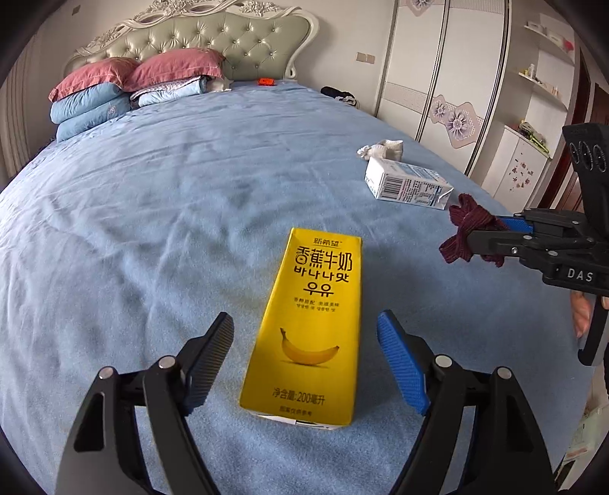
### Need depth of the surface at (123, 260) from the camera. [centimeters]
16.9 cm

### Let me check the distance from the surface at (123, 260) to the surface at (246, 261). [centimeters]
12.3 cm

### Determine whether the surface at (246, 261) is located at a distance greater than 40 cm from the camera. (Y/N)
N

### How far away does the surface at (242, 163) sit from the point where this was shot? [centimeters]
31.7 cm

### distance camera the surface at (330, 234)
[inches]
6.3 in

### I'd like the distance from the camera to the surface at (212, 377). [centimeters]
8.2 cm

